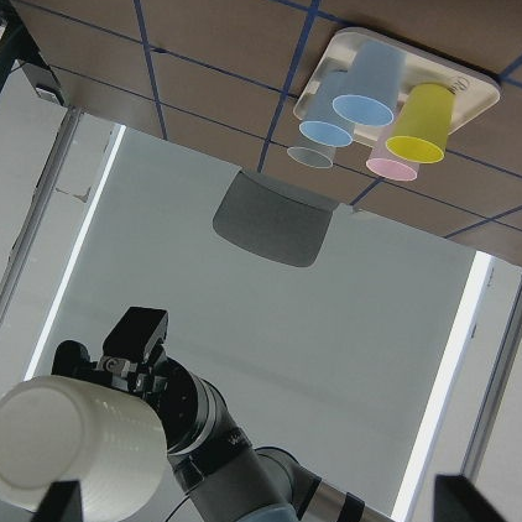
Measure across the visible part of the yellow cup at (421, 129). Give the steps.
Actual span ≈ 10.1 cm
Edge pixels: (411, 161), (436, 85)
Span in the image = √((436 − 411)² + (161 − 85)²) = 80 px
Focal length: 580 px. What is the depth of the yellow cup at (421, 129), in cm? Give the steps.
Distance from the camera = focal length × actual span ÷ span in the image = 580 × 10.1 ÷ 80 = 73.2 cm
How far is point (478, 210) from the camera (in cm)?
113.3
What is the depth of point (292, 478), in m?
0.664
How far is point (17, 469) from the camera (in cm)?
34.0
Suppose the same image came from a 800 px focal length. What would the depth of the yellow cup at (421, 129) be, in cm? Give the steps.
Distance from the camera = focal length × actual span ÷ span in the image = 800 × 10.1 ÷ 80 = 101.0 cm
